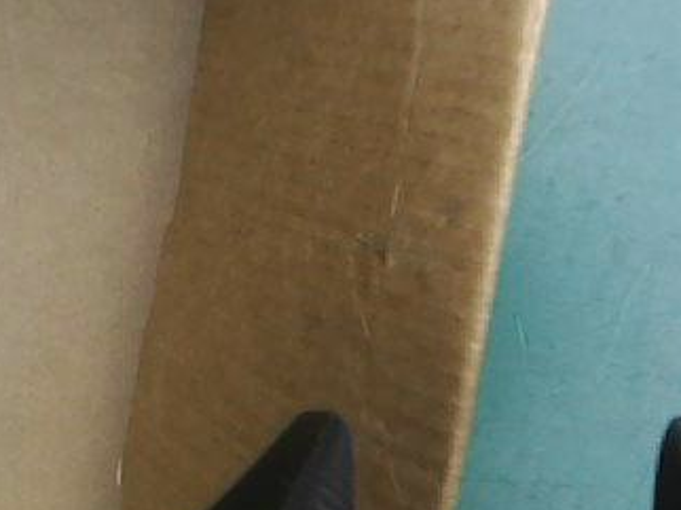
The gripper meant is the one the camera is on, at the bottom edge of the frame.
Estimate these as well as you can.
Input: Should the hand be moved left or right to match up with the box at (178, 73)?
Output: Left
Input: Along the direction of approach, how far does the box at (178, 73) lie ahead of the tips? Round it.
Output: 6 in
